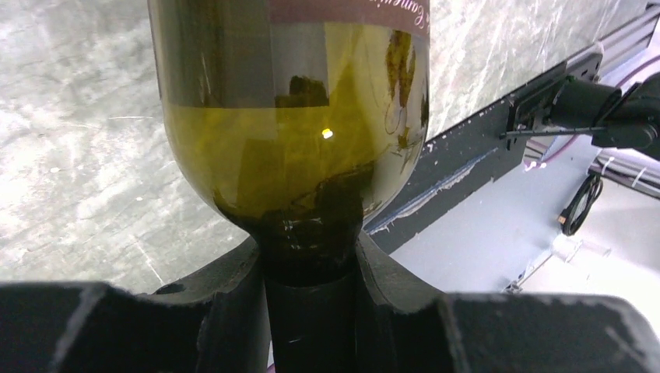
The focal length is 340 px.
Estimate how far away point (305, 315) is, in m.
0.102
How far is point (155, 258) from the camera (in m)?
0.231
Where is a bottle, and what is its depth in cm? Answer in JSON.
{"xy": [294, 75], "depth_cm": 7.0}
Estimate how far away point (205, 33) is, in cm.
7.0
